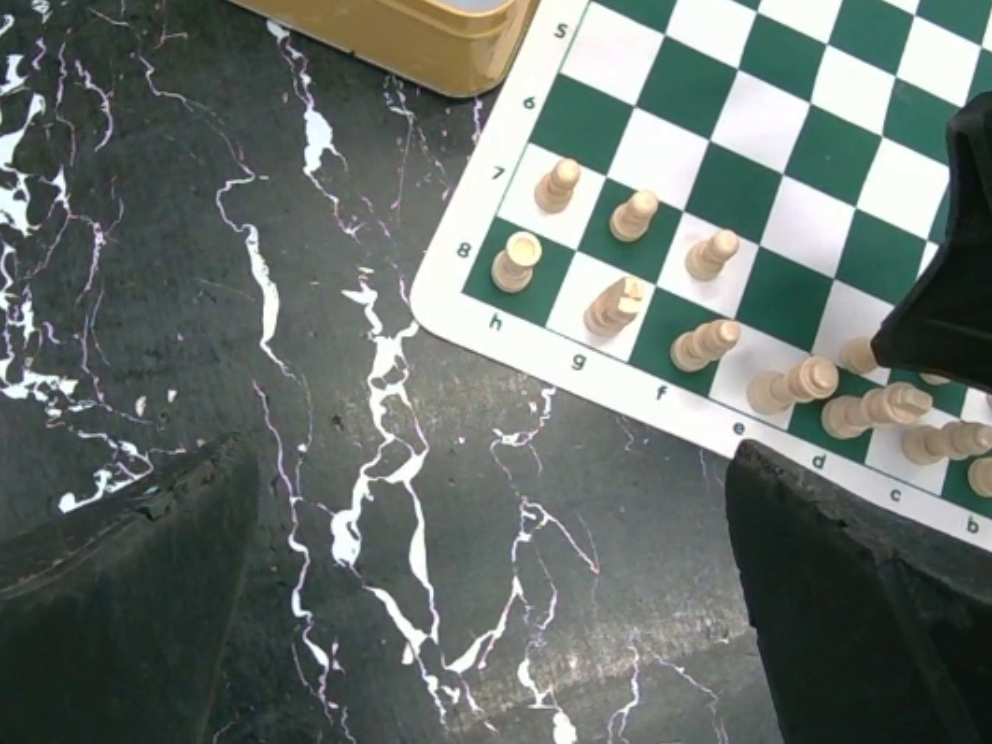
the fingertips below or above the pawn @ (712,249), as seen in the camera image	below
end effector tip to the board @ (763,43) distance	12.0in
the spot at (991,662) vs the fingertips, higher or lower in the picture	lower
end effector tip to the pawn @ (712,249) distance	8.2in
